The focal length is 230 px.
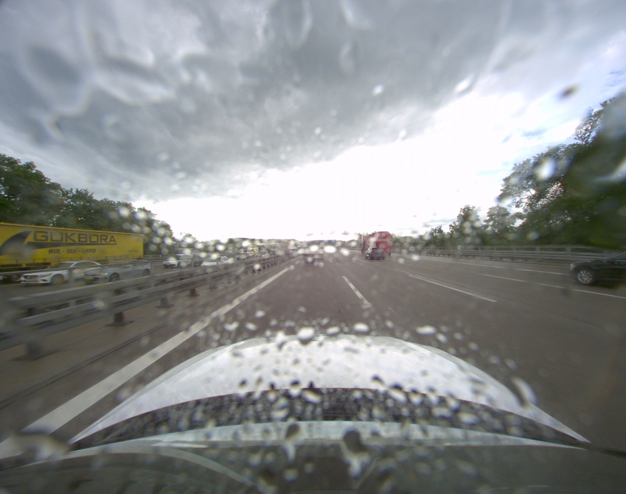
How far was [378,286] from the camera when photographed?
865cm

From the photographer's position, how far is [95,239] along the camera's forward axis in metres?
22.0

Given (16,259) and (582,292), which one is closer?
(582,292)

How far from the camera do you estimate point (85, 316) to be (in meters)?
3.58

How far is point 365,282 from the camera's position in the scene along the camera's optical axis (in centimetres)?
966

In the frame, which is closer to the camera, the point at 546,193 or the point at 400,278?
the point at 400,278

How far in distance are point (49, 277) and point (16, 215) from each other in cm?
2354

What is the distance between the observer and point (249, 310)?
5626mm

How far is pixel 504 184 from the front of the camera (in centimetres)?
3621

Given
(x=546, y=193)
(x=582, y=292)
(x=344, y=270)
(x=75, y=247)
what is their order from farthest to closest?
(x=546, y=193) > (x=75, y=247) > (x=344, y=270) > (x=582, y=292)

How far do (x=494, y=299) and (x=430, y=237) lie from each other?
68.5m

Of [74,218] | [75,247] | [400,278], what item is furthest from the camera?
[74,218]

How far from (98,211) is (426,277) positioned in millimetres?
51802

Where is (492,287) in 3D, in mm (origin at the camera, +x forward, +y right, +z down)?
(8192, 6121, 1433)

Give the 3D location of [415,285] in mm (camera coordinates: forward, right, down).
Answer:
(8914, 3734, 1496)

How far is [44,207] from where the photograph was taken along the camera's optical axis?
31.1 metres

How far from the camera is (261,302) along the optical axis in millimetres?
6407

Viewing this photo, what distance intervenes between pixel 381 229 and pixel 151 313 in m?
35.5

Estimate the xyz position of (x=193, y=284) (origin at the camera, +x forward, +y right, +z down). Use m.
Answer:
(6.61, -3.51, 1.10)

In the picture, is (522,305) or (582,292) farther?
(582,292)

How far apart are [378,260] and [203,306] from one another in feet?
68.9

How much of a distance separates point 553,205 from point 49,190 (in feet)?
211

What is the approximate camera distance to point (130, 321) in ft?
14.8
